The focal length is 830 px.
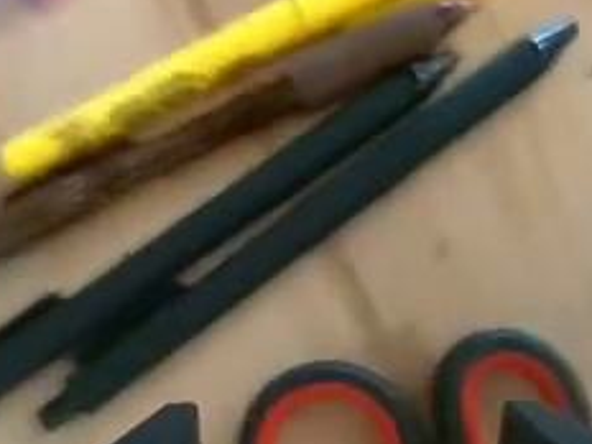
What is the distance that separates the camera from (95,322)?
180mm

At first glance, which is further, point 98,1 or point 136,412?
point 98,1

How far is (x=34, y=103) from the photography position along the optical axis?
0.198 metres

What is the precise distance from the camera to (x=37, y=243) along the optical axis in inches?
7.49

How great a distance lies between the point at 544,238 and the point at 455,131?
0.030m

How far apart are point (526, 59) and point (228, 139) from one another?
6.8cm

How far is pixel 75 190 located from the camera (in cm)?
18.8

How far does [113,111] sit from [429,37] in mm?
72

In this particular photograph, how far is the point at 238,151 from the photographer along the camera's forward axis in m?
0.191

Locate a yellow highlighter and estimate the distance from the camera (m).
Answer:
(271, 16), 0.188 m

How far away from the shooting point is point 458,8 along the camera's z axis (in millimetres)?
192

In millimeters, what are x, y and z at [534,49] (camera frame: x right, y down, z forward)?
(52, -37, 186)

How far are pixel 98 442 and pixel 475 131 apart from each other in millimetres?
108

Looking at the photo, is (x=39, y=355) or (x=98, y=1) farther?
(x=98, y=1)

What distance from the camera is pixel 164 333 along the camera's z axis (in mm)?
179

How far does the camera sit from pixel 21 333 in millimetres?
181

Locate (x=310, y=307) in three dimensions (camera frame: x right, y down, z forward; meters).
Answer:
(0.003, 0.019, 0.182)
